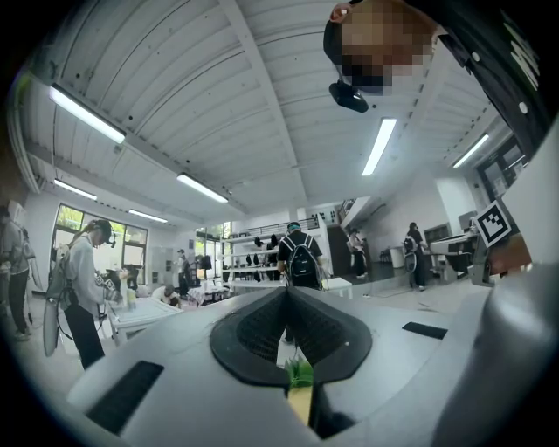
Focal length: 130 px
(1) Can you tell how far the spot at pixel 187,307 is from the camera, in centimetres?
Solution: Estimated at 261.8 cm.
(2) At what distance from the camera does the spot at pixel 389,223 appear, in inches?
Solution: 162.9 in, roughly.
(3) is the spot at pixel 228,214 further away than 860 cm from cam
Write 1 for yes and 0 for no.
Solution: 0
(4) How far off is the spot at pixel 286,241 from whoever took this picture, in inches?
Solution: Estimated at 59.0 in.
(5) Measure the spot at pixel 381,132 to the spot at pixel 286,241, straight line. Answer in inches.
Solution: They're about 70.7 in apart.
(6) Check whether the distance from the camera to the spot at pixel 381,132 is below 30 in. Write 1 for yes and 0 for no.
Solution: 0
